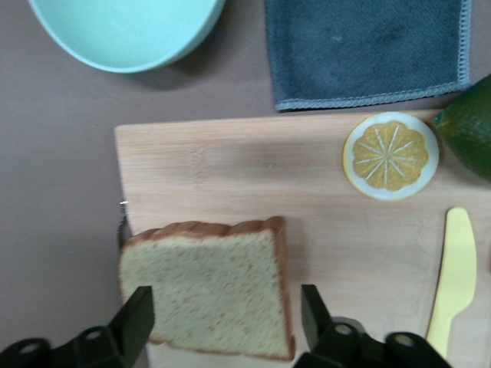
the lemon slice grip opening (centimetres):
5.9
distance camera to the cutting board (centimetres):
21.6
